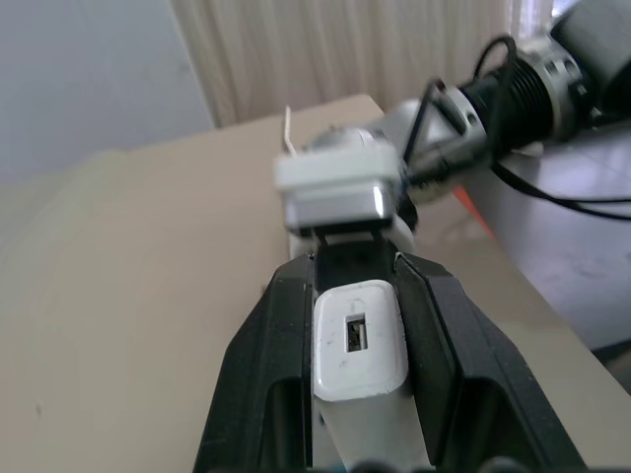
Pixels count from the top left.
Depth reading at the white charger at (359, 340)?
86 mm
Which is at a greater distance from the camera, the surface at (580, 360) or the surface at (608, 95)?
the surface at (608, 95)
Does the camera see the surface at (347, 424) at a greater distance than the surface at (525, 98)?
no
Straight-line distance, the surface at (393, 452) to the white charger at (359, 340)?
26 mm
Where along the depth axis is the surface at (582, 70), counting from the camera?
237 mm
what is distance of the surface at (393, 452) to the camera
85 mm
